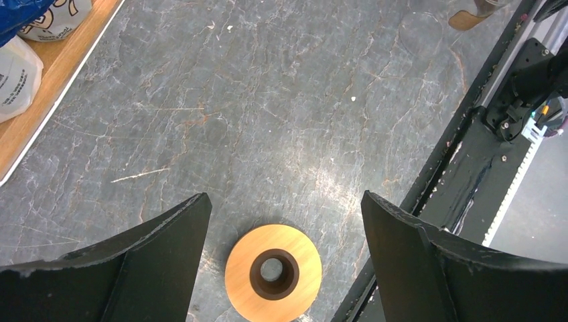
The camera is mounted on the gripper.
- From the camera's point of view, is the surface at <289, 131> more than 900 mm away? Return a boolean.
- False
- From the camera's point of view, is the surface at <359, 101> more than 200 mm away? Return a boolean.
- True
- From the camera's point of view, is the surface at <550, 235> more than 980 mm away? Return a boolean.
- False
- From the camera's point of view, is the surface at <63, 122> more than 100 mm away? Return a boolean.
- True
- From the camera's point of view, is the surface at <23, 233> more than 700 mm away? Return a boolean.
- False
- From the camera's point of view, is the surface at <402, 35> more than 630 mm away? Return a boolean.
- False
